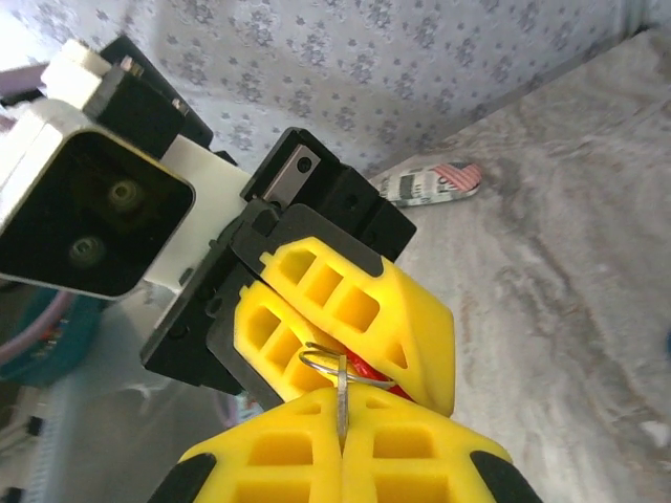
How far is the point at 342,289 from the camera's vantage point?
11.2 centimetres

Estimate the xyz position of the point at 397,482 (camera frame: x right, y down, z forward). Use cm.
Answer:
(0.9, 3.4, 6.0)

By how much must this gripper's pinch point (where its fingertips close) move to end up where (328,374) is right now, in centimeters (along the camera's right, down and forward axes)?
(-0.3, -0.3, 1.6)

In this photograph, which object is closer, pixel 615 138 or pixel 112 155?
pixel 112 155

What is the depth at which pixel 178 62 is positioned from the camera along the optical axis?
1.957 feet

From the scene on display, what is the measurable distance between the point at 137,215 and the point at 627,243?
1.744ft

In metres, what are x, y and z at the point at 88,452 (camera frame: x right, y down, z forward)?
(-0.380, 0.307, 0.621)

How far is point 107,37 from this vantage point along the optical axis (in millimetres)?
557

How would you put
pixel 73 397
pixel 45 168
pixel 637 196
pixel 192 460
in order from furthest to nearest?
1. pixel 73 397
2. pixel 637 196
3. pixel 45 168
4. pixel 192 460

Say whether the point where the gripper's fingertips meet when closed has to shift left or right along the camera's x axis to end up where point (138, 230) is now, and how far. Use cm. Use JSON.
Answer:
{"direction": "left", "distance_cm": 6.1}

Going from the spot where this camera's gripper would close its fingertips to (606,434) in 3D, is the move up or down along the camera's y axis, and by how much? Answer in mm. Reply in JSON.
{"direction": "down", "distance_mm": 133}

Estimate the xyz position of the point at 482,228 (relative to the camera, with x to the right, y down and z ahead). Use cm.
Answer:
(20.4, -3.2, 57.2)

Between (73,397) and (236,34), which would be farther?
(73,397)

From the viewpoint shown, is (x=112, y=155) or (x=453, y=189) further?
(x=453, y=189)

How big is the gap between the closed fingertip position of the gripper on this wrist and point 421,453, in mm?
25

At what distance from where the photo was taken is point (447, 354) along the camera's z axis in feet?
0.364

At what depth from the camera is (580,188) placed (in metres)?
0.547

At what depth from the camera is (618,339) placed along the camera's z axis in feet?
1.367

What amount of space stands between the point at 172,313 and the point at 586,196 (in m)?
0.559

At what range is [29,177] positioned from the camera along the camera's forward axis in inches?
3.79

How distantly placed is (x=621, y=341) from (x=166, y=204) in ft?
1.509

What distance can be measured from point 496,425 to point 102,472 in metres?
0.549

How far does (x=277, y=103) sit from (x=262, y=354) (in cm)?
62.4

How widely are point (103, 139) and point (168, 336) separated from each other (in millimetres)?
69

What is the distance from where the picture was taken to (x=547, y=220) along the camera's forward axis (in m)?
0.538

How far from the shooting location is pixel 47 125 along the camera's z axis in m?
0.098

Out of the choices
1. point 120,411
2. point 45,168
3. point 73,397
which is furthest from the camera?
point 73,397
